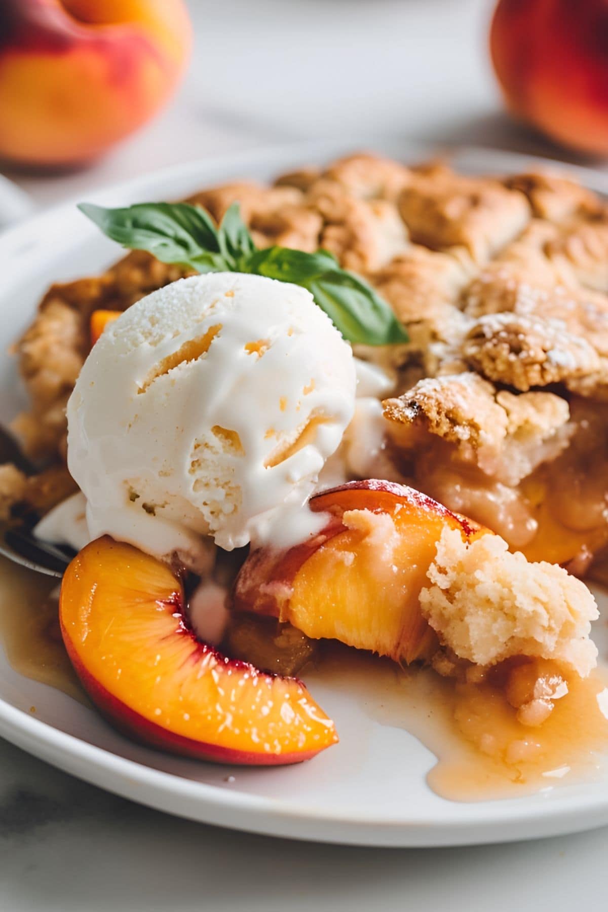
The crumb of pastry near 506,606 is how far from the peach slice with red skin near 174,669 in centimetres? About 6.2 centimetres
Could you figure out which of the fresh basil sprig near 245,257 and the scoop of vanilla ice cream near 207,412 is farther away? The fresh basil sprig
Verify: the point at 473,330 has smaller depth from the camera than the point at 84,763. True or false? False
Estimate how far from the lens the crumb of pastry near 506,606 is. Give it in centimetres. About 26.6 centimetres
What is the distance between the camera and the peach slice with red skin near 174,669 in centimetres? About 25.7 centimetres
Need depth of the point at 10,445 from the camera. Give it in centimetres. About 33.2 centimetres
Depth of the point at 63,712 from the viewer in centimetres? About 26.3 centimetres
